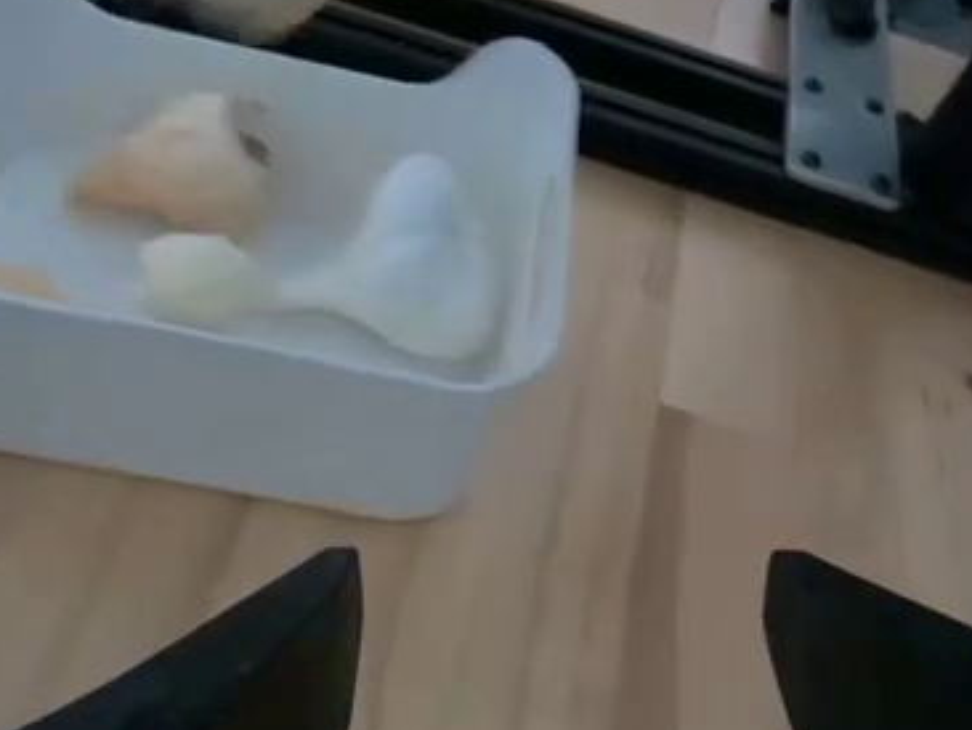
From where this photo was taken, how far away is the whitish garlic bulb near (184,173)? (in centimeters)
26.6 cm.
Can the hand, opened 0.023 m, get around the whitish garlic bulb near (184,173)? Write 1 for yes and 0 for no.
0
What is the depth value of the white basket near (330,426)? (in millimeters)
207 mm.
